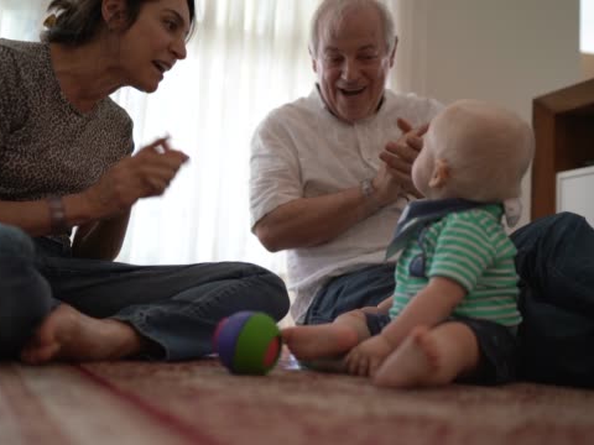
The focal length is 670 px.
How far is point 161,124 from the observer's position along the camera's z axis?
266 cm

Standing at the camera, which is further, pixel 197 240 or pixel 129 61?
pixel 197 240

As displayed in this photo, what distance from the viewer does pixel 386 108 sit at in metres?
1.61

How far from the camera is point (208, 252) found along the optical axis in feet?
8.80

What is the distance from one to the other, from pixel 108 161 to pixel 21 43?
274mm

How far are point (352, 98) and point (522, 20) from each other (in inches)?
78.9

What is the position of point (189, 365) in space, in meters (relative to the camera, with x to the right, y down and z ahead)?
(-0.17, 0.22, 1.04)

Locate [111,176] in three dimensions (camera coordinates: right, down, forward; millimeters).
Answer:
(-296, -74, 1062)

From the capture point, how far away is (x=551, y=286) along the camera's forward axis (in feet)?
3.46

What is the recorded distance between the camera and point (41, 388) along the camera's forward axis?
721 millimetres

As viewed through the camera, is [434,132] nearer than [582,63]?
Yes

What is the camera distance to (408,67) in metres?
2.96

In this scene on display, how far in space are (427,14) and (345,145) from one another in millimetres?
1733

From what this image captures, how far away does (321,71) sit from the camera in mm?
1571

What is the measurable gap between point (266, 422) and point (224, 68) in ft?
7.58

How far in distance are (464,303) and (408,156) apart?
39cm

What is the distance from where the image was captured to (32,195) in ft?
3.89

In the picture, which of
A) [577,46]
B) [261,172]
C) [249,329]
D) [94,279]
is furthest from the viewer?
[577,46]

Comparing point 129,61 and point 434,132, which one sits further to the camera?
point 129,61

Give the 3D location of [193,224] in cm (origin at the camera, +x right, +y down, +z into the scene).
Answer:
(-41, 1, 264)

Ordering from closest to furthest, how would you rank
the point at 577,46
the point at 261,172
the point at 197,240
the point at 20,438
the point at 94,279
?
the point at 20,438, the point at 94,279, the point at 261,172, the point at 197,240, the point at 577,46

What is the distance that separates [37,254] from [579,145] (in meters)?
1.66

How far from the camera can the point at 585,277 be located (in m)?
1.00
